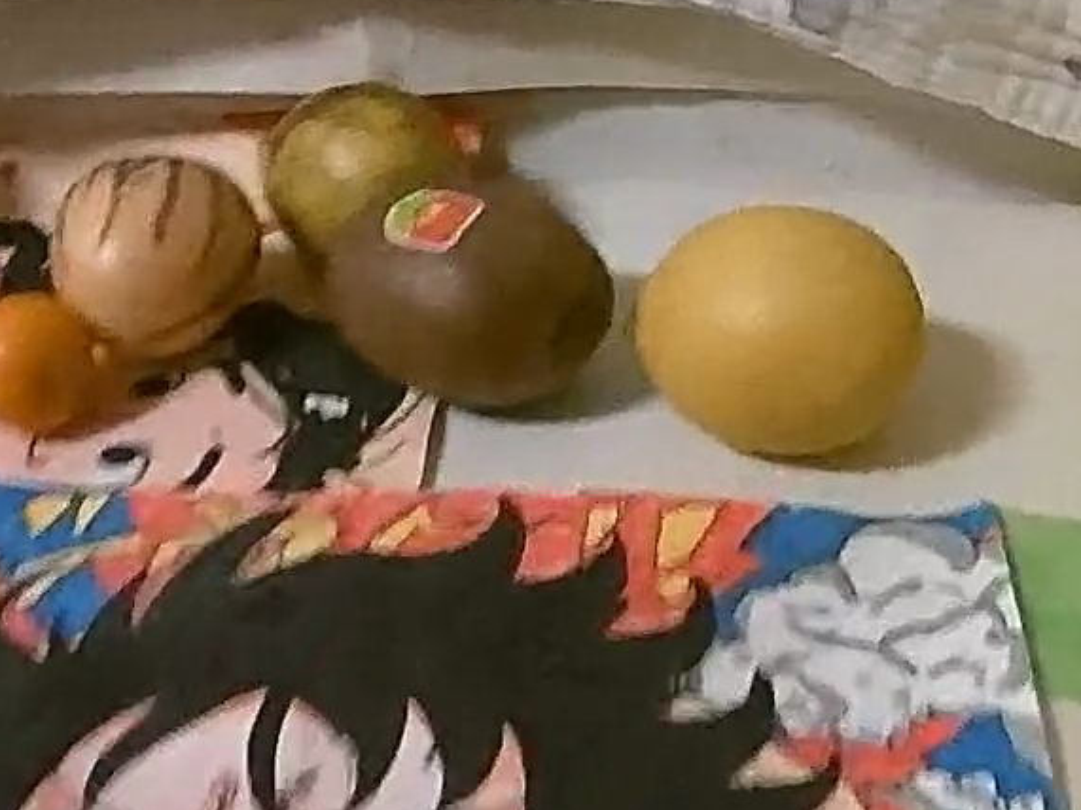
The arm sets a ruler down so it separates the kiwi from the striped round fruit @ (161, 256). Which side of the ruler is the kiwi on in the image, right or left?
right
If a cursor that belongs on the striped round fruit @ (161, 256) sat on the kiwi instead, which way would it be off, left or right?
right
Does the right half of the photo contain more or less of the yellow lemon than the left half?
more
